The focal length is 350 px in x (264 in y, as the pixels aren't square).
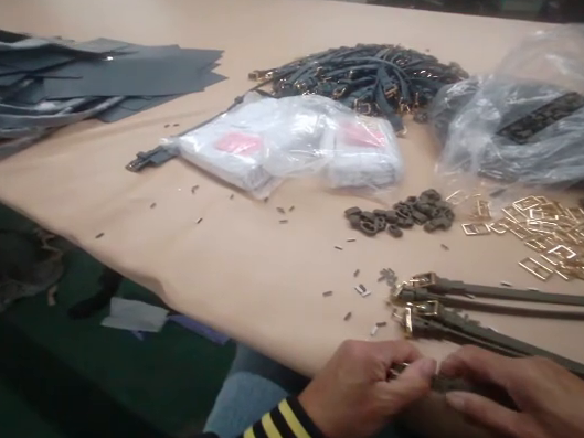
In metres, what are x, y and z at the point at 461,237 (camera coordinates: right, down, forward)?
(0.196, 0.025, 0.408)

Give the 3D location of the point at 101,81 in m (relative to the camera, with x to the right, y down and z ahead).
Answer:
(-0.374, -0.362, 0.650)

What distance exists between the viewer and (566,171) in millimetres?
401

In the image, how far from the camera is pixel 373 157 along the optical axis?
437 mm

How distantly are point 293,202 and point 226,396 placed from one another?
0.273 m

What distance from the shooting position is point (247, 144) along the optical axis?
46.8 cm

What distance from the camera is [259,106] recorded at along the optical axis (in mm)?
520

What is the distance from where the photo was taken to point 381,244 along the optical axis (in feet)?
1.332

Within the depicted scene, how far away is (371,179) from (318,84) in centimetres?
26.7

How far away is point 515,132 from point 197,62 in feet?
2.205

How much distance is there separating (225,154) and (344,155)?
15.9 cm

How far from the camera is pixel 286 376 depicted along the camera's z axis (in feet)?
1.186

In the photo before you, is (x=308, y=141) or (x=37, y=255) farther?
(x=37, y=255)

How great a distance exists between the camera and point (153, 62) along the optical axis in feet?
2.385

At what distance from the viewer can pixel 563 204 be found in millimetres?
432

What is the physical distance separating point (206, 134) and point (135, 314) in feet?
2.984

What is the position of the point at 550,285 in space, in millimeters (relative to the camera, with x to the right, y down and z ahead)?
(261, 86, 364)

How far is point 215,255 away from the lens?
0.406 meters

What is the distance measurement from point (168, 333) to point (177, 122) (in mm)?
829
